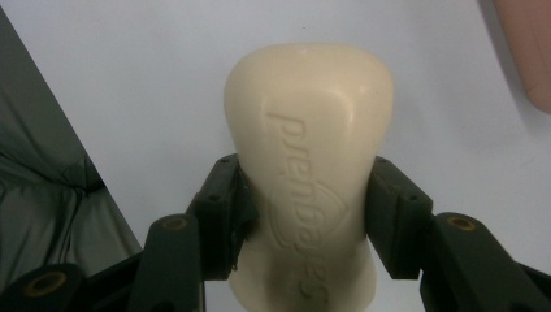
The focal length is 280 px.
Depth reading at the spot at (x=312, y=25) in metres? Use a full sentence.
The spot at (x=312, y=25) is at a depth of 0.139 m.
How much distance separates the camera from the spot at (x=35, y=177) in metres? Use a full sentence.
In camera coordinates, the spot at (x=35, y=177) has a depth of 0.238 m.
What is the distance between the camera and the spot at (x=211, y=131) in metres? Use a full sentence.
Measured from the camera, the spot at (x=211, y=131) is 0.145 m away.
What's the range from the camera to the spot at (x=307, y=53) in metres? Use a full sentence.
Measured from the camera, the spot at (x=307, y=53) is 0.075 m away.
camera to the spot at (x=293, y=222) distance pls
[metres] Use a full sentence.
The spot at (x=293, y=222) appears at a camera distance of 0.079 m.
